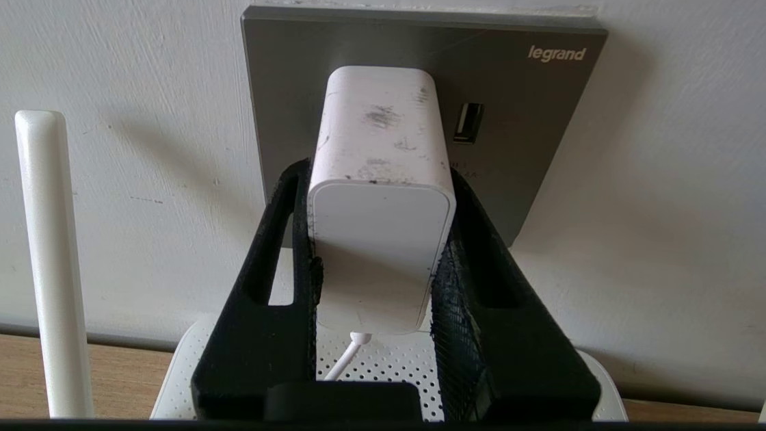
In real life, the adapter is about 74 mm long.
The breadth of the adapter is about 31 mm.
In the real scene, the adapter and the wall socket are separated by 55 mm, point to point.
